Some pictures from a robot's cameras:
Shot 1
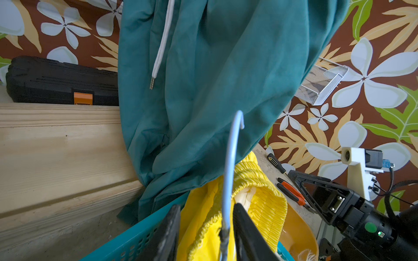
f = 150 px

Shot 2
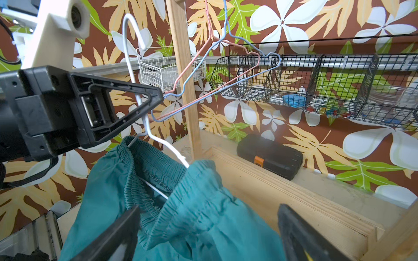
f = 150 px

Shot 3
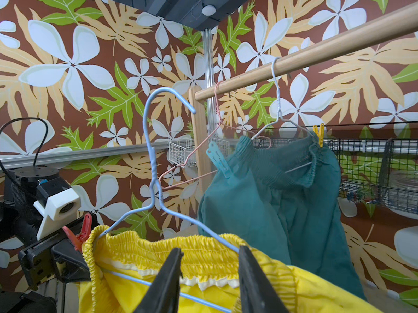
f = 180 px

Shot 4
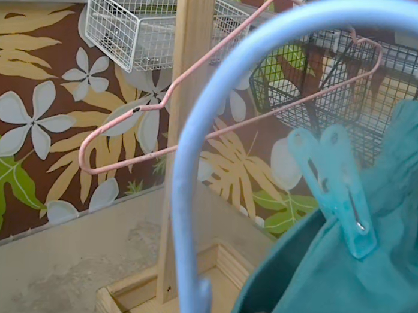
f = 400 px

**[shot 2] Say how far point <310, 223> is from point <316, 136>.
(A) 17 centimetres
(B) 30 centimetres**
(B) 30 centimetres

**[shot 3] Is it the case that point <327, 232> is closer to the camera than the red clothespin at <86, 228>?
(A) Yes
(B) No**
(B) No

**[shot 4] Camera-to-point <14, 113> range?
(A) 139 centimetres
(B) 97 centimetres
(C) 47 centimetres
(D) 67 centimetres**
(D) 67 centimetres

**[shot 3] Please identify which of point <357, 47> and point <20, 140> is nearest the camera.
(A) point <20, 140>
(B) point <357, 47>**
(B) point <357, 47>

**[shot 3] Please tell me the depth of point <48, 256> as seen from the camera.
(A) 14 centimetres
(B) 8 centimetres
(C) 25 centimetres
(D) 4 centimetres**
(C) 25 centimetres

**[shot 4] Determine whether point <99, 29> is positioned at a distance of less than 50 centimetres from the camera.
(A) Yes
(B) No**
(B) No

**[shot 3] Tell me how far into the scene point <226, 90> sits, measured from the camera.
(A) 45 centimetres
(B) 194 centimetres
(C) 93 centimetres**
(A) 45 centimetres

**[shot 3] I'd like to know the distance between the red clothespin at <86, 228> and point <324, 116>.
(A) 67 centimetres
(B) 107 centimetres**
(A) 67 centimetres

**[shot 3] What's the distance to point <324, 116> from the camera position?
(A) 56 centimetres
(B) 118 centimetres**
(A) 56 centimetres

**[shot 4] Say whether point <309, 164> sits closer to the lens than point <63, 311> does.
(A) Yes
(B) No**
(A) Yes

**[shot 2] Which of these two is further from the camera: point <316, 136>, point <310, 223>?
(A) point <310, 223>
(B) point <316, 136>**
(B) point <316, 136>

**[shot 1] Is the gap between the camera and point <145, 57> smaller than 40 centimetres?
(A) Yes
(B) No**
(A) Yes

